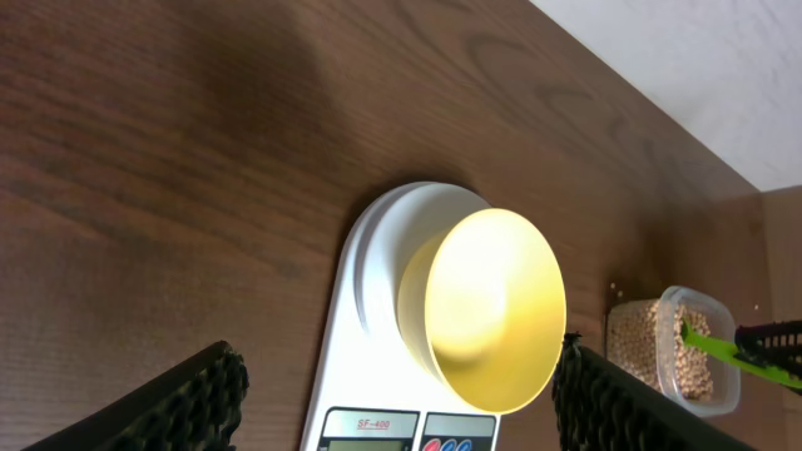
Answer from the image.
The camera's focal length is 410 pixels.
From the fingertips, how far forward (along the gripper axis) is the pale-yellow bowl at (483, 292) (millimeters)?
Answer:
172 millimeters more.
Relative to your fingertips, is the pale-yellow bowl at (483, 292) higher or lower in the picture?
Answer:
The pale-yellow bowl at (483, 292) is higher in the picture.
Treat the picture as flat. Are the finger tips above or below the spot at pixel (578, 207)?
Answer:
The finger tips appear below the spot at pixel (578, 207) in the picture.
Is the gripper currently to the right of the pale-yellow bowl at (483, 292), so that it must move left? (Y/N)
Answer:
N
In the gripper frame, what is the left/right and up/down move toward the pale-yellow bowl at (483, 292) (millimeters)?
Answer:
The in-plane displacement from the gripper axis to the pale-yellow bowl at (483, 292) amounts to 57 millimeters to the right and 100 millimeters down.
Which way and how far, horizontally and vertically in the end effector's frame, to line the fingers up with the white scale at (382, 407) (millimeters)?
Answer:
To center the white scale at (382, 407) on the tool axis, the gripper moves 13 millimeters to the left and 143 millimeters down.
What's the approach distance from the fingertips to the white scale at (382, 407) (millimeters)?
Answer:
About 108 millimeters along the axis.
